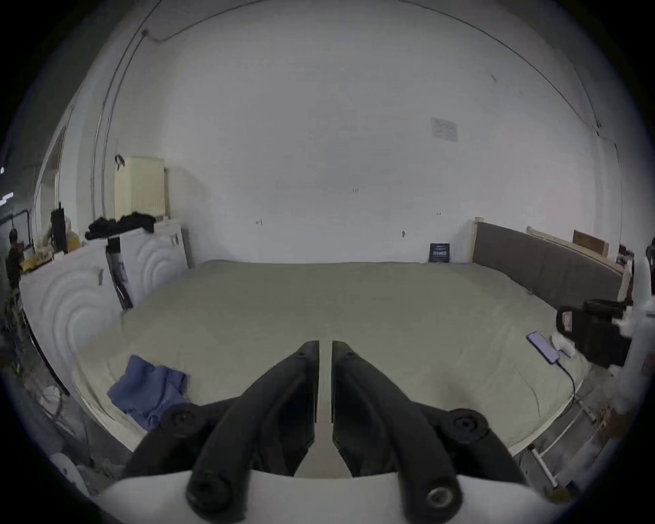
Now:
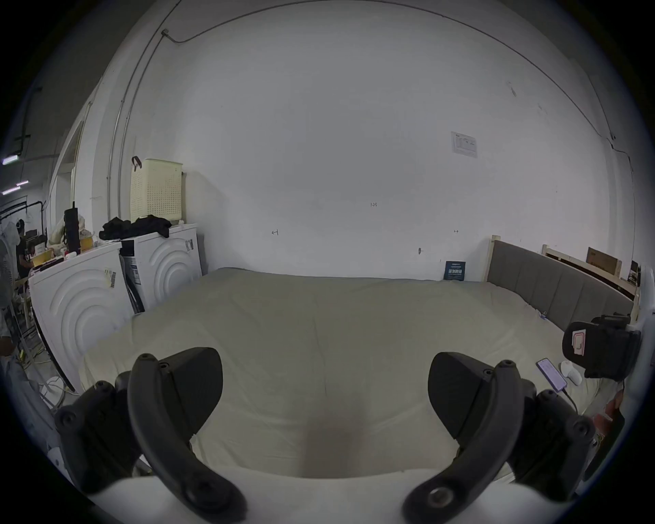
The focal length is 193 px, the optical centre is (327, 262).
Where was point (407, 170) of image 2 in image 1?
[388, 156]
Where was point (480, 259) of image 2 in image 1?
[464, 240]
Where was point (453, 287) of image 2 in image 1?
[438, 268]
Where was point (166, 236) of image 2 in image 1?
[151, 232]
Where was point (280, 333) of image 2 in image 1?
[268, 317]
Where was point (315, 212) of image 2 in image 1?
[299, 200]
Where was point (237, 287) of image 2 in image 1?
[224, 278]
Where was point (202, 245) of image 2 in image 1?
[187, 239]
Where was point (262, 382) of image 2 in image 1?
[253, 364]
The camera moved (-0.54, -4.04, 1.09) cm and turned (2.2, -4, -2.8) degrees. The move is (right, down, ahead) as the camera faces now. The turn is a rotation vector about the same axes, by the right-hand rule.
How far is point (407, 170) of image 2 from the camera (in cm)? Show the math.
Same point in image 1: (388, 156)
Lens distortion: too large to triangulate
Depth by eye ≈ 107.6 cm
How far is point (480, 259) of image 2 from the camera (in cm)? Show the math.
Same point in image 1: (464, 240)
Lens distortion: too large to triangulate
Depth by eye ≈ 116.1 cm
